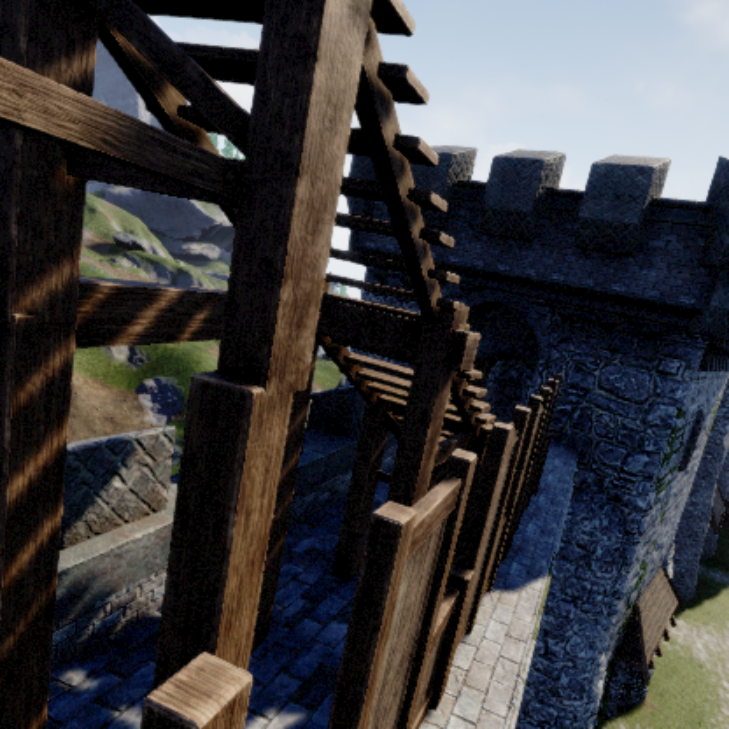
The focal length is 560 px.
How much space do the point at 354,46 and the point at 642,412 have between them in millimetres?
12381

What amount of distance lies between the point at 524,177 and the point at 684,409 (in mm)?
6658

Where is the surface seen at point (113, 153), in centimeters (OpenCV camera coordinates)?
(-72, -60, 178)

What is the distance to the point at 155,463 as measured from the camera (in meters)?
6.20

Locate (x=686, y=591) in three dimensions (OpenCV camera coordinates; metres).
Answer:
(17.99, 12.67, 28.66)

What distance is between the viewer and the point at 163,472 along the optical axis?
6352 millimetres

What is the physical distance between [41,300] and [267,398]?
4.68 feet

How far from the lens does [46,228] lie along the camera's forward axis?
9.68 ft

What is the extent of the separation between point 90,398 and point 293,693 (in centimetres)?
3888

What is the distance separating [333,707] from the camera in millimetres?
2050

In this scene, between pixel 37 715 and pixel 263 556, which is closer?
pixel 263 556

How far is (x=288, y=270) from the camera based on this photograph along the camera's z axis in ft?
7.50

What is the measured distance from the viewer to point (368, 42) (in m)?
2.64

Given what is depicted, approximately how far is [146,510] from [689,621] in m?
30.3

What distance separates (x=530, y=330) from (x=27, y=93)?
15106 millimetres

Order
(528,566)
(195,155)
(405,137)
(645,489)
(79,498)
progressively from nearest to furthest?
(195,155) → (405,137) → (79,498) → (528,566) → (645,489)

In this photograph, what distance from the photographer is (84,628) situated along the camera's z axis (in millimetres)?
5404

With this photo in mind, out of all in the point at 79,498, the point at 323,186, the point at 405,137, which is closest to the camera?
the point at 323,186

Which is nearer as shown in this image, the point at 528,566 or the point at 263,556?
the point at 263,556

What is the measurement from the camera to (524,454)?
18.4 feet

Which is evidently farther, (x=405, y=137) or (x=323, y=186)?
(x=405, y=137)

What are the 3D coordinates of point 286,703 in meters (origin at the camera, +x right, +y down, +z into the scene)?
(-0.74, 3.26, 5.18)

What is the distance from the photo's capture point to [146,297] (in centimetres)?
390
